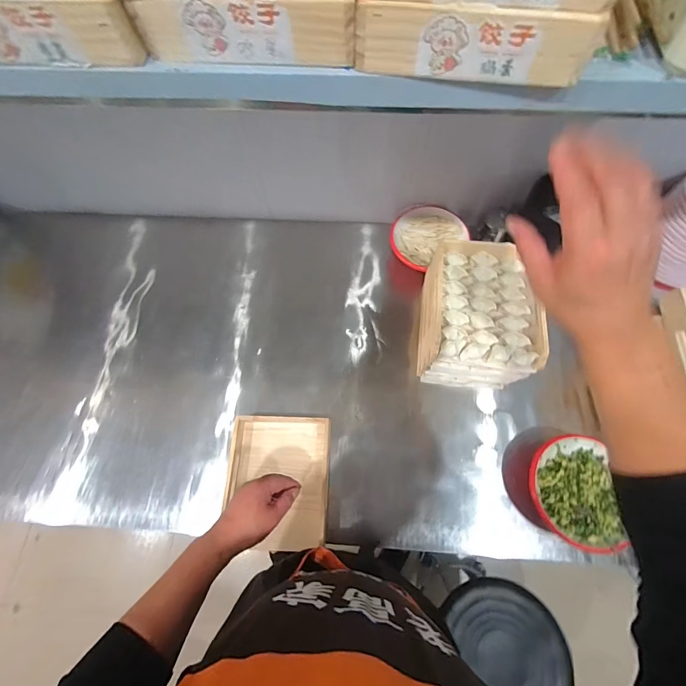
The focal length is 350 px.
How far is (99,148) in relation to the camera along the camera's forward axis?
3.170ft

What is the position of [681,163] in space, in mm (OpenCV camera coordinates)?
(779, -413, 777)

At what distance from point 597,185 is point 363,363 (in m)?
0.58

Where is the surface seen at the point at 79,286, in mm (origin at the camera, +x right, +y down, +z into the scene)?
(-960, -208, 1282)

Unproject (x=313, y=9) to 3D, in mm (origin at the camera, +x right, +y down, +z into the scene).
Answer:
(-25, -279, 288)

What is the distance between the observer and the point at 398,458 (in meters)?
0.74

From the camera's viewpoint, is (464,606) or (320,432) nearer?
(320,432)

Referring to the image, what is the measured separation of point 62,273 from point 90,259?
105mm

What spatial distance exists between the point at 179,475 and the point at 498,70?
2.713ft

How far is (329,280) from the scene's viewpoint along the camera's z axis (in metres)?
1.19

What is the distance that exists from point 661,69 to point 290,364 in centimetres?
71.8

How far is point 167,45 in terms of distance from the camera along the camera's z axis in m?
0.33

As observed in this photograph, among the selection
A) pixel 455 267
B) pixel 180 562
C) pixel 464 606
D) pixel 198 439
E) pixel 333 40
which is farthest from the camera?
pixel 464 606

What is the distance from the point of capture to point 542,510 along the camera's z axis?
628 mm

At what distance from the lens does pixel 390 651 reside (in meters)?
0.31

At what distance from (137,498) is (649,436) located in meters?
0.86

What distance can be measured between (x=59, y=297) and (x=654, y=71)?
1.52 meters

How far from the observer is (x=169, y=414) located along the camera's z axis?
80.3cm

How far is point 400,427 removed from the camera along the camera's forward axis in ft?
2.48

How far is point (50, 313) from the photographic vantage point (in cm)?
115.9

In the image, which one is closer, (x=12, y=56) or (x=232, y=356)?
(x=12, y=56)

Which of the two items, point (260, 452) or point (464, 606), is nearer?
point (260, 452)

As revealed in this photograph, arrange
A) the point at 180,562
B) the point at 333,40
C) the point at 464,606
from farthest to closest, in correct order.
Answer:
the point at 464,606 → the point at 180,562 → the point at 333,40
